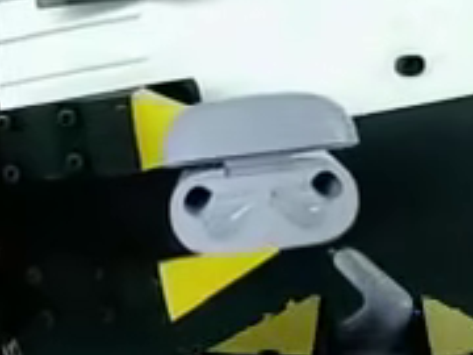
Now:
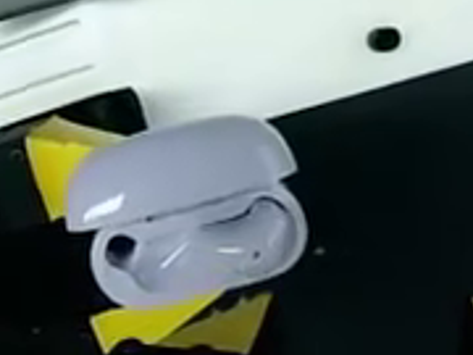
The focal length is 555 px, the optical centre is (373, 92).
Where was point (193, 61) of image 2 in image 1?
[240, 65]
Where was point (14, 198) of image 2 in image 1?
[108, 148]
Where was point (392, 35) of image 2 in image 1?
[418, 62]
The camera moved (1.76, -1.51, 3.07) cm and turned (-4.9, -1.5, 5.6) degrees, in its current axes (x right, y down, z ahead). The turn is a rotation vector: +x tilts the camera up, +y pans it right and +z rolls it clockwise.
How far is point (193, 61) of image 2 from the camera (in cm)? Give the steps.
Match in image 1: (240, 65)
Lens distortion: too large to triangulate
Estimated depth ≈ 21.8 cm
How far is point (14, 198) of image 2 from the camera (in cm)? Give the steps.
Match in image 1: (108, 148)
Lens distortion: too large to triangulate
Estimated depth ≈ 10.7 cm
